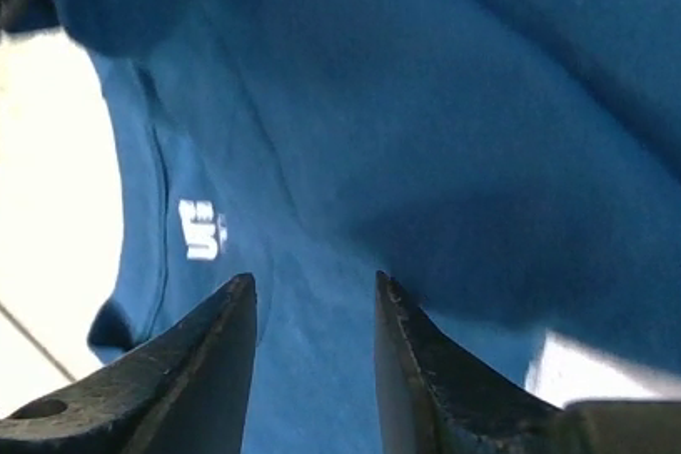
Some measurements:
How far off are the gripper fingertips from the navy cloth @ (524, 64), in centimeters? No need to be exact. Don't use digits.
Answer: seven centimetres
